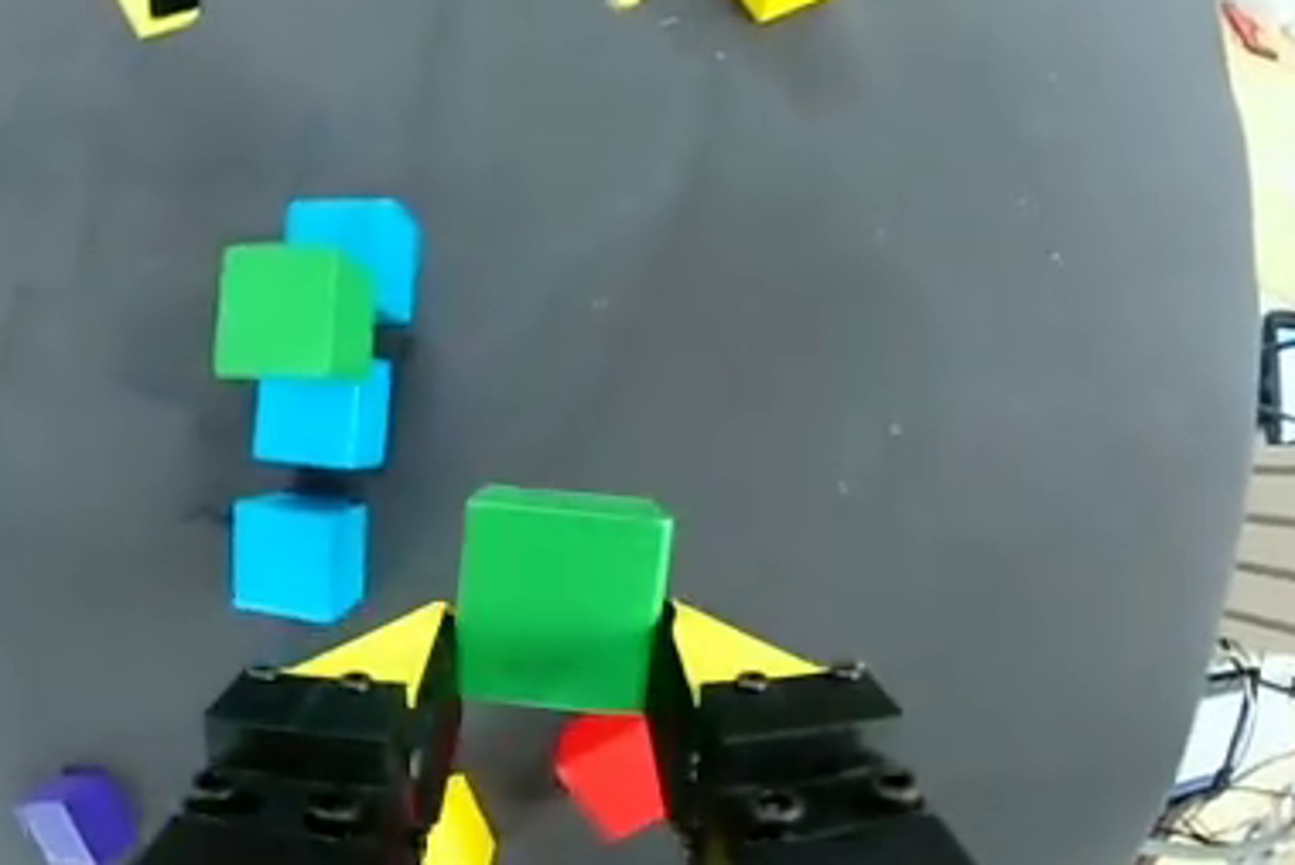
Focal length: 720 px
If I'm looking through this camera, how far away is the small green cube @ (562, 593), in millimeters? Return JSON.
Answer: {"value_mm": 100}
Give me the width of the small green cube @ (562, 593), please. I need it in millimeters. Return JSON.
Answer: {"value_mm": 30}
